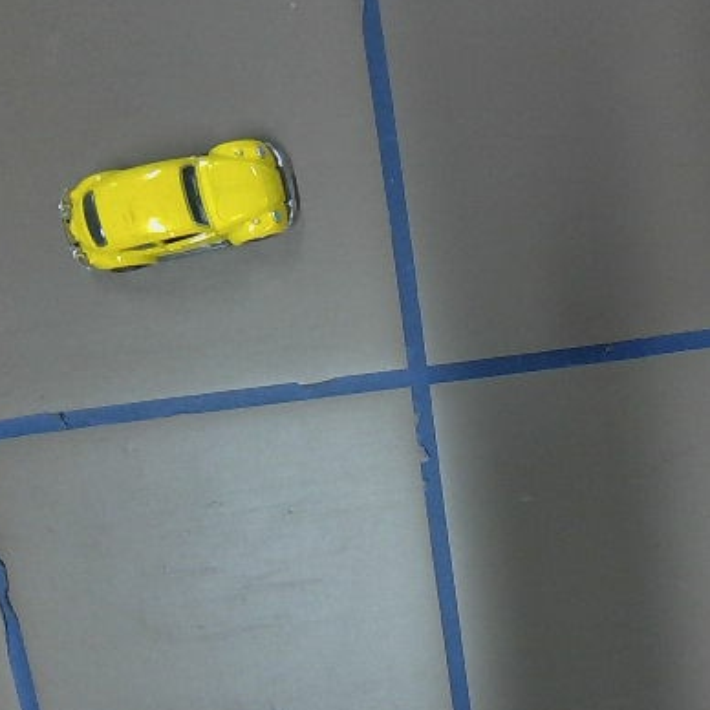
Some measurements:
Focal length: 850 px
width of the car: 0.044 m.
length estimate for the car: 0.114 m.
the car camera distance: 0.405 m.
